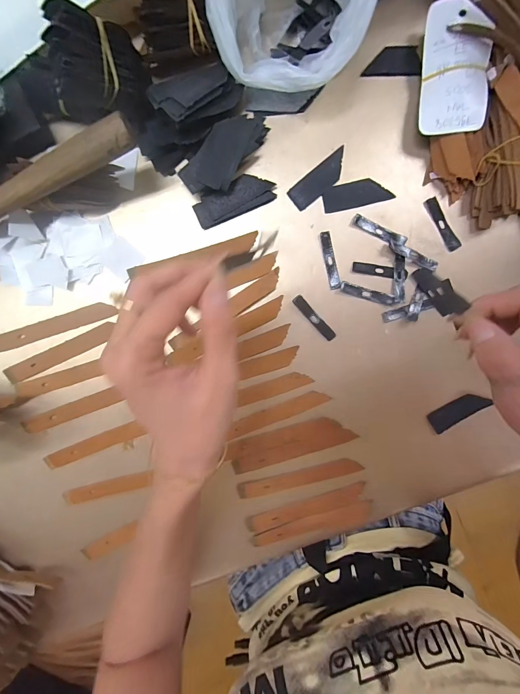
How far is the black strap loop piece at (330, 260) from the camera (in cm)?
29.3
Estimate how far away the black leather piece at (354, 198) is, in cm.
29.0
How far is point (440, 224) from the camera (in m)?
0.29
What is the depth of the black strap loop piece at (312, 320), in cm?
29.9
